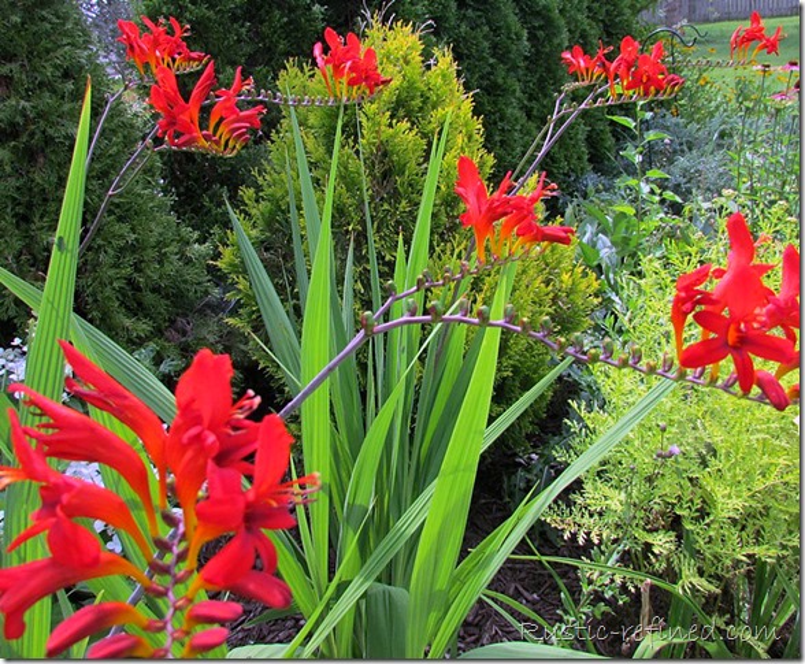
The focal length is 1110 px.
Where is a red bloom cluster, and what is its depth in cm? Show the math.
Position in the image: (742, 316)
Endpoints: (727, 219), (775, 407)
Size in the image = sqrt((775 - 727)^2 + (407 - 219)^2) = 194 px
Actual size ≈ 10.0 cm
Depth = focal length * actual size / size in the image = 1110 * 10.0 / 194 = 57.2 cm
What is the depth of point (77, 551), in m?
0.435
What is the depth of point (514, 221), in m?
0.750
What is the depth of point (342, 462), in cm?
81.7
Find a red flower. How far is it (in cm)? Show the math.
Position in the image: (249, 519)
Endpoints: (232, 590), (275, 415)
Size in the image = sqrt((275 - 232)^2 + (590 - 415)^2) = 180 px
Actual size ≈ 7.2 cm
Depth = focal length * actual size / size in the image = 1110 * 7.2 / 180 = 44.4 cm
